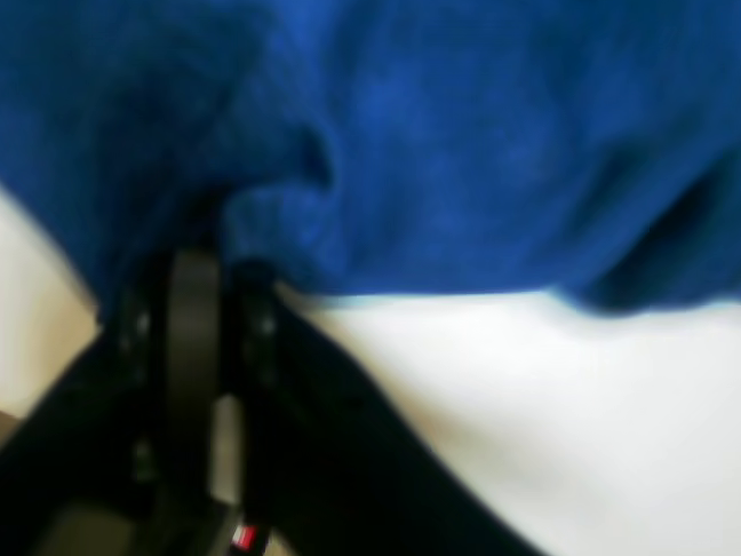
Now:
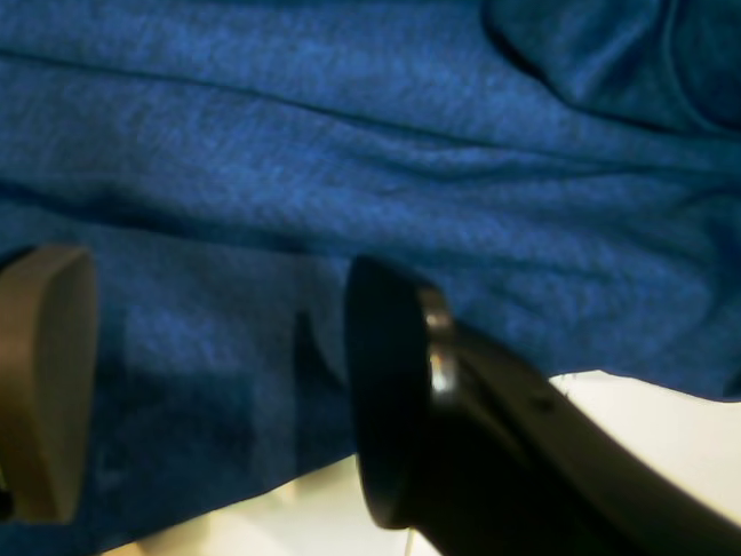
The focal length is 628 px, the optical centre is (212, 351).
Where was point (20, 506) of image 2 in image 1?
on the gripper
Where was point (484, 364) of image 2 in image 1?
on the gripper
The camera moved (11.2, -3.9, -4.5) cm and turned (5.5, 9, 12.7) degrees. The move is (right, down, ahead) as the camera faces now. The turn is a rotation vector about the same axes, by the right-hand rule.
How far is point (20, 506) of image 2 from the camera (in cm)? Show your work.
In image 1: it moves with the camera, so can't triangulate
Depth by eye ≈ 9.4 cm
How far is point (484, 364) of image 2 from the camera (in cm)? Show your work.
In image 1: it moves with the camera, so can't triangulate
Depth by eye ≈ 8.2 cm
